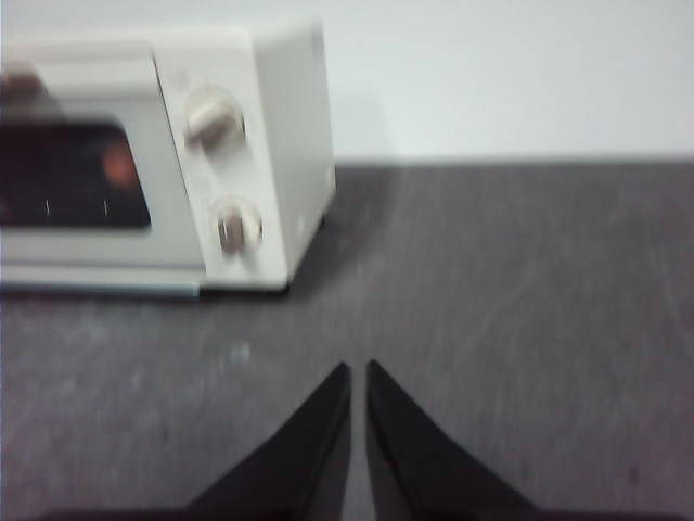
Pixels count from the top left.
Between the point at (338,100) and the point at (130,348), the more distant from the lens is the point at (338,100).
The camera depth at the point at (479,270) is 43.4 centimeters.
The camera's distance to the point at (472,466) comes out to 7.5 centimeters.
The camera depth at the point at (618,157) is 68.0 centimeters.
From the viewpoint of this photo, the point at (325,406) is 9.5 centimeters away.
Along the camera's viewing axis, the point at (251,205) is 33.7 centimeters out.
